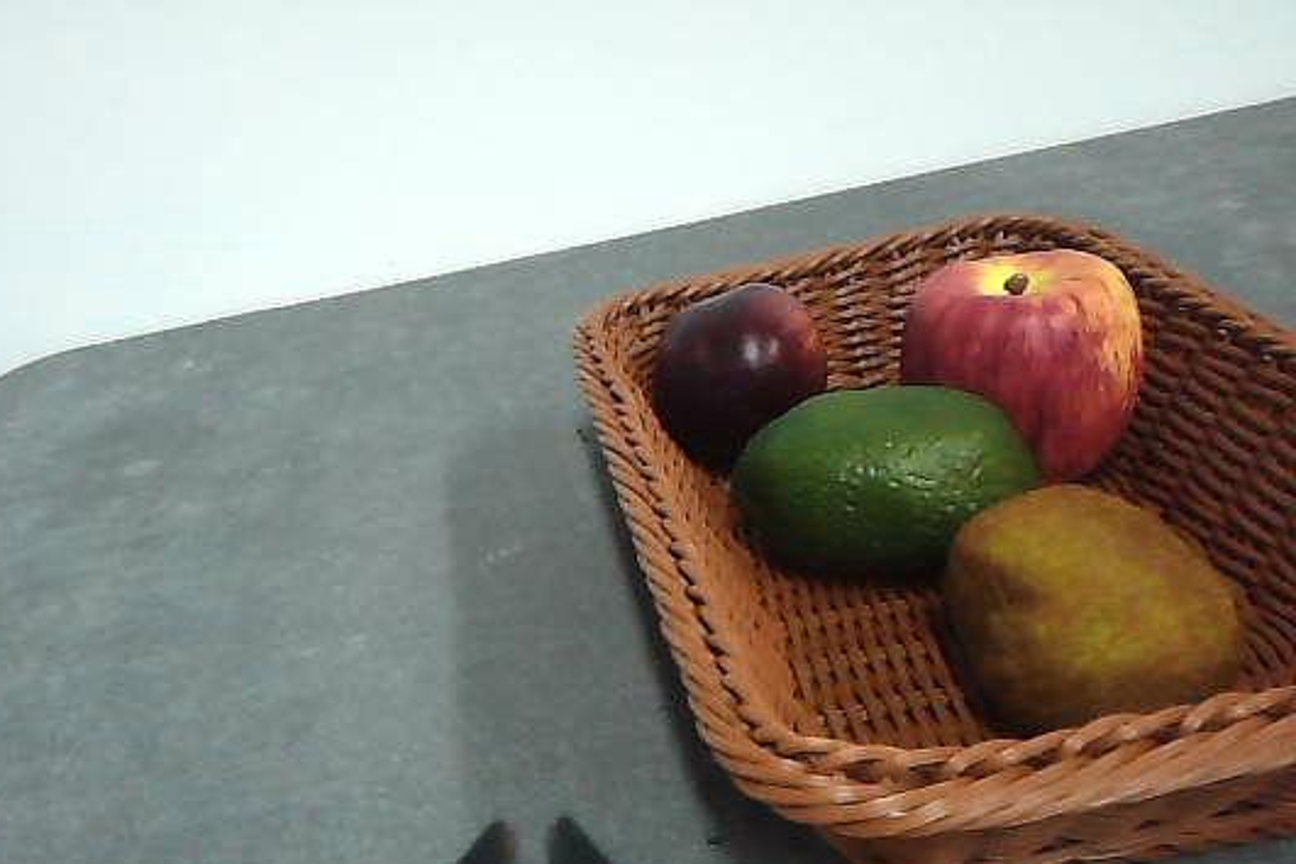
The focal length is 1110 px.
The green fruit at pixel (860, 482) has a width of 5.3 cm.
